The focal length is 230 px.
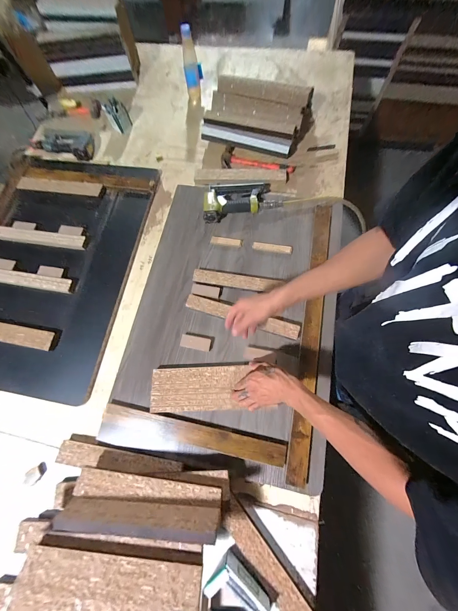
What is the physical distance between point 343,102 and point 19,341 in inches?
54.02

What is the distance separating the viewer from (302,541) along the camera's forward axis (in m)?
0.488

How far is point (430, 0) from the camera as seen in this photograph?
5.110ft

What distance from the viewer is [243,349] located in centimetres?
59.3

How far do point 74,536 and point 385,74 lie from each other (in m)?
2.619

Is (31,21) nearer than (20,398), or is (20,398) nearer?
(20,398)

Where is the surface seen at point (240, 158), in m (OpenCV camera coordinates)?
(0.041, -0.519, 0.804)

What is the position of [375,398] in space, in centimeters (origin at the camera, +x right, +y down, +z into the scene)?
(23.1, 14.6, 35.8)

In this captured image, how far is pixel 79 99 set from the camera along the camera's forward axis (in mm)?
968

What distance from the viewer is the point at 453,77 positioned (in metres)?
1.488

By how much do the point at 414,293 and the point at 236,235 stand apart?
1.715 feet

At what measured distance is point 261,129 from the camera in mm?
776

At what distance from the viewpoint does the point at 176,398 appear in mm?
557

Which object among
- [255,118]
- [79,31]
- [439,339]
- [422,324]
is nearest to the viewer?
[439,339]

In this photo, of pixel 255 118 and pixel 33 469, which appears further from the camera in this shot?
pixel 255 118

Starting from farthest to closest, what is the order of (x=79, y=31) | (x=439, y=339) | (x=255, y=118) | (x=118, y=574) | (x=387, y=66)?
(x=387, y=66), (x=79, y=31), (x=255, y=118), (x=118, y=574), (x=439, y=339)

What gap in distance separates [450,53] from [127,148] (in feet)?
6.965

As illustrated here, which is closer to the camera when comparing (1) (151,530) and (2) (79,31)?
(1) (151,530)

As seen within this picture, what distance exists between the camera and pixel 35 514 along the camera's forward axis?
1.669ft

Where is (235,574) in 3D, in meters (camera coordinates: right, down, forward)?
(0.012, 0.534, 0.451)

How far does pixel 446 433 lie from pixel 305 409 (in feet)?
0.675

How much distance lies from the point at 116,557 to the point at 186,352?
38.3 centimetres

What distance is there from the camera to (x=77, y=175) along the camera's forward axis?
2.539ft
